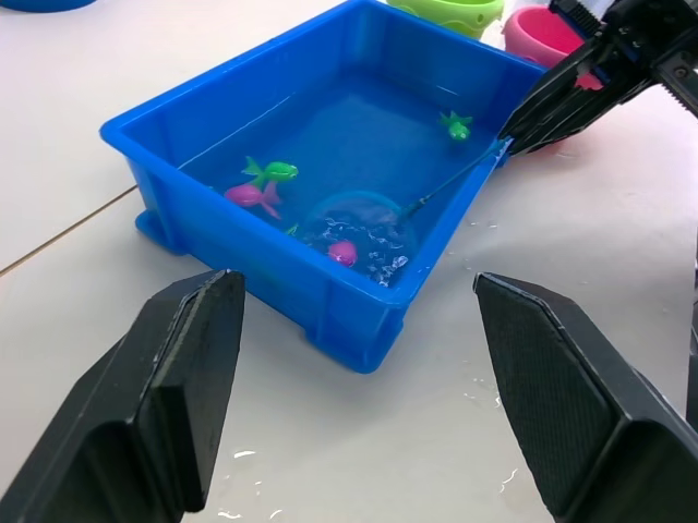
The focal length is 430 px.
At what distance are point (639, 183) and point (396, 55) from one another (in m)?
0.254

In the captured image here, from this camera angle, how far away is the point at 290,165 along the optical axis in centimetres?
29.8

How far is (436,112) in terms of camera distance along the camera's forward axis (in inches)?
14.98

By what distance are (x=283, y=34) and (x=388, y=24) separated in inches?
4.36

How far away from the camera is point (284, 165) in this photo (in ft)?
0.944

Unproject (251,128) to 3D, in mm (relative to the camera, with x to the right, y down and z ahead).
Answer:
(-68, -101, 308)

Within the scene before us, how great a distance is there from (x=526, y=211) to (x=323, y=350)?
204mm

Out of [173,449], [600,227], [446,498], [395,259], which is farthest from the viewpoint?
[600,227]

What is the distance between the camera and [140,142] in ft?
0.754

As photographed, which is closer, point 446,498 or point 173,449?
point 173,449

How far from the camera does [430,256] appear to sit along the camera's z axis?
0.197 metres

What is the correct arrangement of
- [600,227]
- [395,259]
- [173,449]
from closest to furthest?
[173,449] < [395,259] < [600,227]

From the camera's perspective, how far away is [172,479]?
0.206 feet

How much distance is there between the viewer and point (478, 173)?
8.99 inches

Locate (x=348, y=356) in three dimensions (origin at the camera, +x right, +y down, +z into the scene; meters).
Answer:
(0.002, 0.048, 0.226)

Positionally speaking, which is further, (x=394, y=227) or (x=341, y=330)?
(x=394, y=227)

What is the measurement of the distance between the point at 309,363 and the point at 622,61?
0.232 meters

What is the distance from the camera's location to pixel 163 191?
21.4cm

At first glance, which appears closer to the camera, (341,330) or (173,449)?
(173,449)

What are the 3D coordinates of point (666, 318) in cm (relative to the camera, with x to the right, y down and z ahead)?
(22.8, 3.6, 29.6)

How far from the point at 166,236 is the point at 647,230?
14.75 inches

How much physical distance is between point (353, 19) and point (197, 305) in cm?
35.9

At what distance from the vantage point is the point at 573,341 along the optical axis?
0.064 meters
